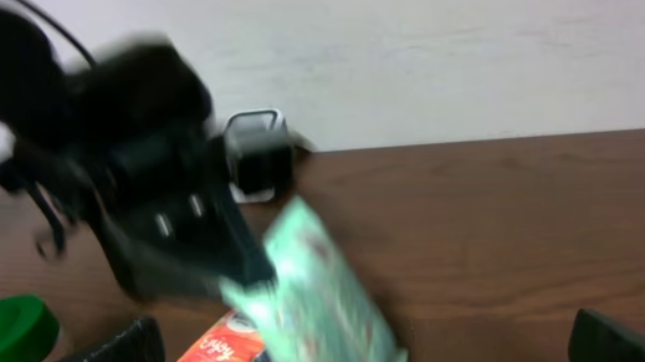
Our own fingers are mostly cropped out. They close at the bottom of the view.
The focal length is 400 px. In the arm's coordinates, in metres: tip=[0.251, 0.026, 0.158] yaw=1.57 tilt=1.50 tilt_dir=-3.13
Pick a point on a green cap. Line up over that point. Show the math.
Green cap: pixel (13, 327)
Going straight down, the gripper lands: below the image
Offset right in the image ≈ -0.241 m
Offset up in the image ≈ 0.117 m
Image right, in the arm's axes = (cos(yaw), sin(yaw)) = (cos(1.57), sin(1.57)) = (0.001, 1.000)
Image up, in the arm's axes = (-sin(yaw), cos(yaw)) = (-1.000, 0.001)
Move = offset right · image right + offset up · image up = -0.241 · (0.001, 1.000) + 0.117 · (-1.000, 0.001) = (-0.117, -0.241) m
New position = tip + move = (0.251, 0.026) + (-0.117, -0.241) = (0.134, -0.215) m
Distance to move = √((-0.117)² + (-0.241)²) = 0.268 m
Lined up already (within 0.02 m)? 0.268 ≥ 0.02, so no
